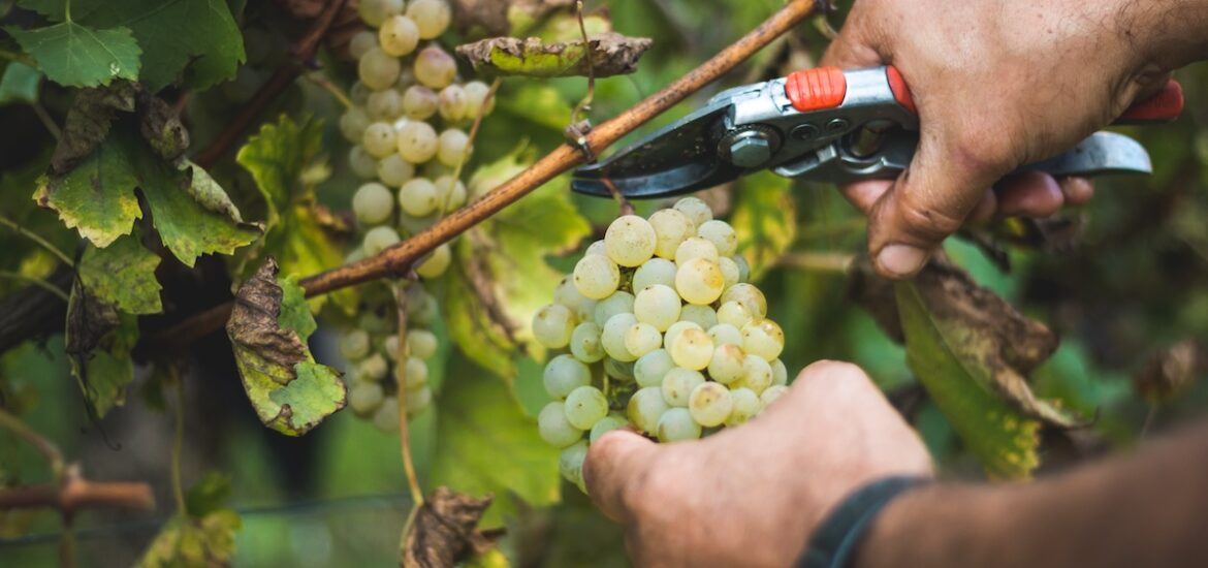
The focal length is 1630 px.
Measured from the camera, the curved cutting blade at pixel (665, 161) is 0.574m away.
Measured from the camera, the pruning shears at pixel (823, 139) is 0.574m away.
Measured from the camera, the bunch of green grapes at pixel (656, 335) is 0.503m away.
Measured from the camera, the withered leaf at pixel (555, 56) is 0.537m away.
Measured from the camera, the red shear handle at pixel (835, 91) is 0.552m away.
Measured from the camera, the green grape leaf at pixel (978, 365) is 0.661m away.
